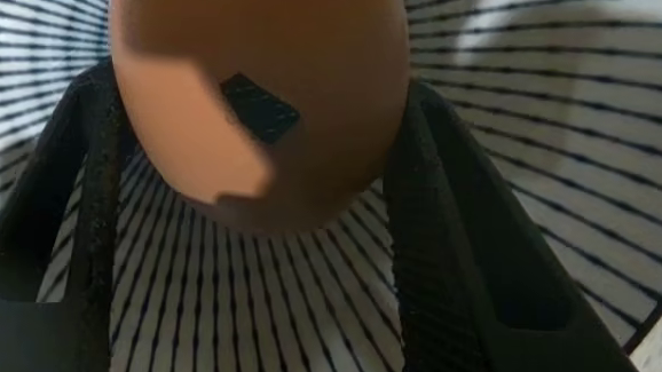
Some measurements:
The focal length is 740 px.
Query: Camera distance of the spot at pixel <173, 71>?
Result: approximately 3 inches
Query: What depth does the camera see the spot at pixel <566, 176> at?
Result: approximately 6 inches
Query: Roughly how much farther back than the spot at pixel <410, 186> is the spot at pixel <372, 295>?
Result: approximately 2 inches
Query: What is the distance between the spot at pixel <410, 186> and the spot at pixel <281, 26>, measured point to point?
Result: approximately 1 inch
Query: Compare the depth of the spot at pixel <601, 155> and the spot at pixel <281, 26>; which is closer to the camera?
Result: the spot at pixel <281, 26>
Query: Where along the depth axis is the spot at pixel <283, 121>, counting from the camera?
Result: approximately 4 inches
